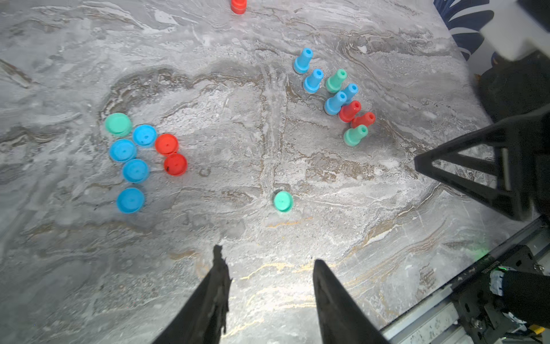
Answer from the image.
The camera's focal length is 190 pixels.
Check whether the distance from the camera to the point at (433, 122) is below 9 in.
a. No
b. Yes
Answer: a
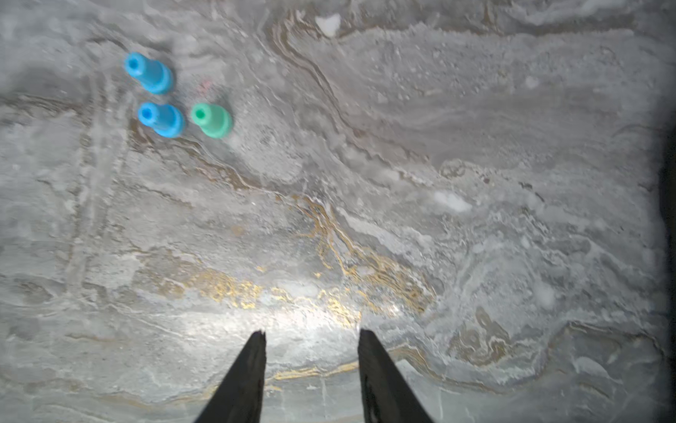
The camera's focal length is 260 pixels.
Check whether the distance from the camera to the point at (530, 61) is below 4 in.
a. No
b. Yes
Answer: a
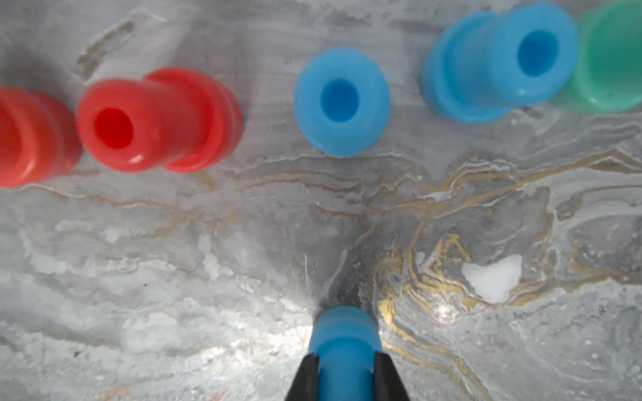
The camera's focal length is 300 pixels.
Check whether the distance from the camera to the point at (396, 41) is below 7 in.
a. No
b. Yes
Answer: b
